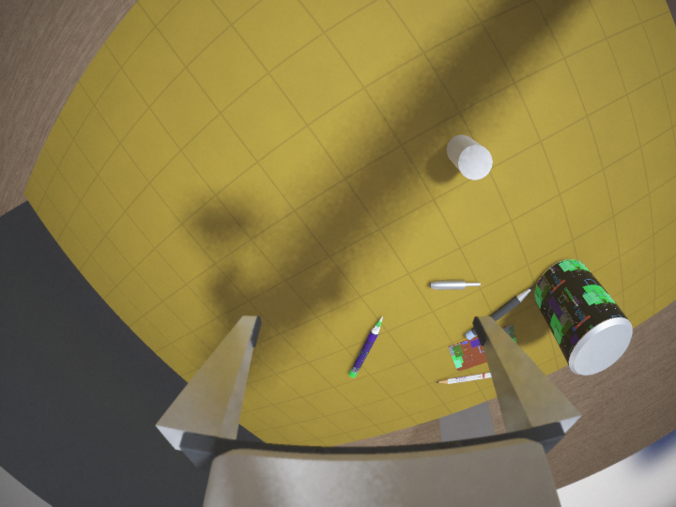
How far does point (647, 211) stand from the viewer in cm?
26.4

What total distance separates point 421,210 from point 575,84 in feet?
0.646

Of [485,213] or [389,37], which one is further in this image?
[485,213]

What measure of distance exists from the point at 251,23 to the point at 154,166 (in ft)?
0.584

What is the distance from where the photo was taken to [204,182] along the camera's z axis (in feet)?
1.027

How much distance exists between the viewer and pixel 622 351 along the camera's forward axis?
0.229 metres

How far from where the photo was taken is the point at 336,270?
34.7cm

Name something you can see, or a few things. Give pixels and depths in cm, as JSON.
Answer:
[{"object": "pencil", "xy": [466, 377], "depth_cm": 40.4}, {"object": "can", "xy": [582, 317], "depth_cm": 23.9}, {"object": "card", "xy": [472, 351], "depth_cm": 38.5}, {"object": "cylinder", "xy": [469, 157], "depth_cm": 23.0}, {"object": "plug", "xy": [451, 284], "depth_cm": 32.9}, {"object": "pen", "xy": [365, 349], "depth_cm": 38.7}]

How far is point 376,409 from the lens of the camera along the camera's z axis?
1.525 ft

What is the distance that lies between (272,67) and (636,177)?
386 millimetres

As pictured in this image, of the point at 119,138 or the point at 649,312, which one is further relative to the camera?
the point at 649,312

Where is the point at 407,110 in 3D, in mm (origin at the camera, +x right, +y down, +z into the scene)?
(59, -121, 260)

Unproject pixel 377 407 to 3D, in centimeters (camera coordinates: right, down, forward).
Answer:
(6.0, 23.3, 46.2)

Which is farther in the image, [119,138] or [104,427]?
[104,427]

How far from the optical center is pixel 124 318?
0.437 m

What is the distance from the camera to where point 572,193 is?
10.74 inches

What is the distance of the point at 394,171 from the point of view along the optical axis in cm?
28.8

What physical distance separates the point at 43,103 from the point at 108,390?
1768mm
